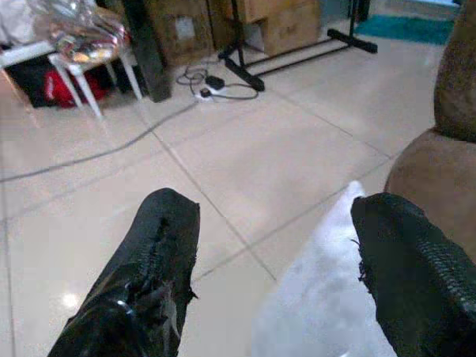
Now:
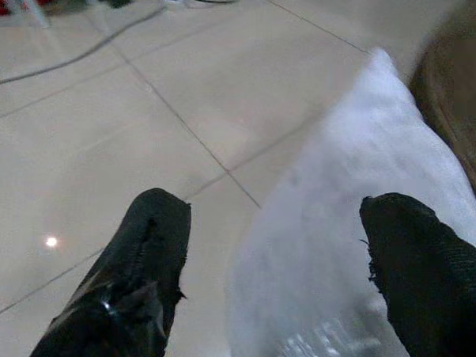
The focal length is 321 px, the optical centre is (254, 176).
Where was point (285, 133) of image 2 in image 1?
[297, 214]
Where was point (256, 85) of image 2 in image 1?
[273, 171]
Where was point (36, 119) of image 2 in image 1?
[90, 197]
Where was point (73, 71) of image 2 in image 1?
[121, 156]
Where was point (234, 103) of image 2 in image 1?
[254, 186]
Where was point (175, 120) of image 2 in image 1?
[205, 200]
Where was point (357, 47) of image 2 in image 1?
[357, 139]
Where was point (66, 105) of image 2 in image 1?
[115, 185]
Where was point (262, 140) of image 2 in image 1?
[278, 220]
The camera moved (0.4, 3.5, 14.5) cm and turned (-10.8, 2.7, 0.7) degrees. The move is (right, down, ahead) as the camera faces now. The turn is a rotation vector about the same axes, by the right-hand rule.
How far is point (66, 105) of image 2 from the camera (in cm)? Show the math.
Match in image 1: (115, 185)
Lens distortion: small
Corrected for the turn = (115, 185) rotated by (10.8, -2.7, -0.7) degrees = (95, 125)
Shift in x = 95 − 66 = 29 px
Pixels from centre = 95 − 254 = -159 px
Depth = (focal length × move right − pixels from centre × move ahead) / shift = (321 × 0.4 − (-159) × 14.5) / 29 = (128.4 − (-2305.5)) / 29 = 2433.9 / 29 = 83.9 cm
